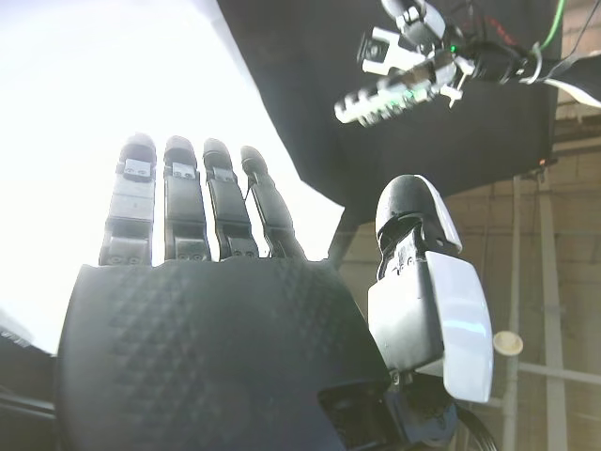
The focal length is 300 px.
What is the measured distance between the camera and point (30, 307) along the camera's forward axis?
355 mm

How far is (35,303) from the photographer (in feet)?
1.175
